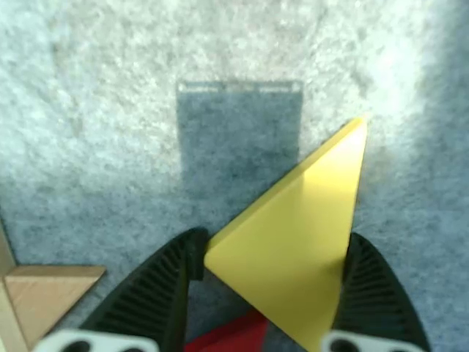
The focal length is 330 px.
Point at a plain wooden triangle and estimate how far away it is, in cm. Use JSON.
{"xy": [42, 292], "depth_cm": 11.7}
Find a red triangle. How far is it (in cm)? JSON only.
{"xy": [243, 334], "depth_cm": 12.1}
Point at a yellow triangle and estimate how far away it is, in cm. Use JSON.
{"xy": [279, 254], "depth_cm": 10.5}
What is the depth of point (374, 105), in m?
0.098
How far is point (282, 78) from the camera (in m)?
0.096
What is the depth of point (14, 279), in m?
0.115
